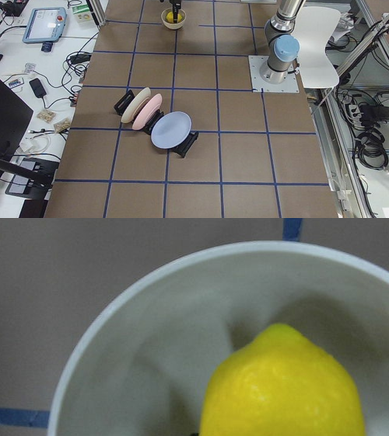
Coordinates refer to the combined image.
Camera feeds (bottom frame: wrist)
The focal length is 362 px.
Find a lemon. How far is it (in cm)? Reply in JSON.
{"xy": [280, 422], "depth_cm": 11.3}
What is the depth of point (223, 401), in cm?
12.1
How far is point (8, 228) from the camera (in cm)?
19.3
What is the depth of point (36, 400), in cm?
20.0
